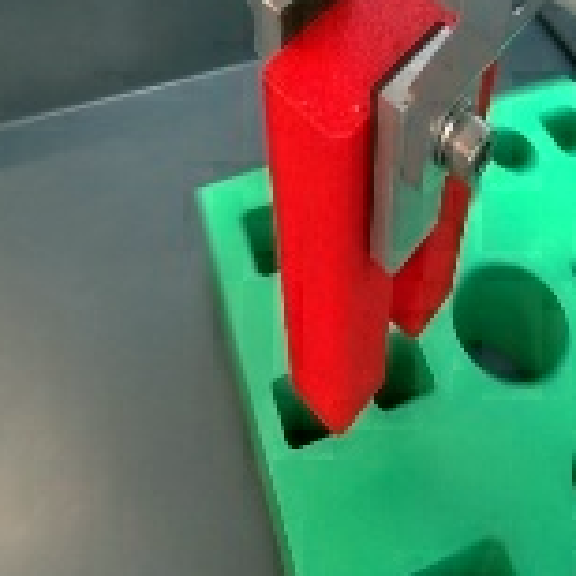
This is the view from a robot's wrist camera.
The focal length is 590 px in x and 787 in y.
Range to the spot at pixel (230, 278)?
10.9 in
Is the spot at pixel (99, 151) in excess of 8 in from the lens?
yes
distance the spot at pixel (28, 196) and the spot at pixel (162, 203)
3.4 in
